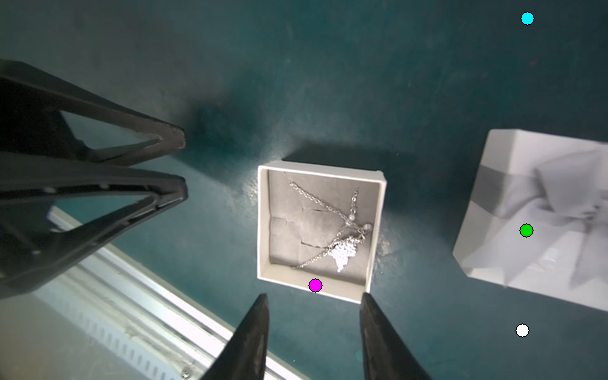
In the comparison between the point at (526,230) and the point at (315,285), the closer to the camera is the point at (526,230).
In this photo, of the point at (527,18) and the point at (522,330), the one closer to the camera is the point at (527,18).
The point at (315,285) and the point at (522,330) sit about 13.7 centimeters from each other.
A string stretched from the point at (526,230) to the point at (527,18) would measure 9.9 centimeters.
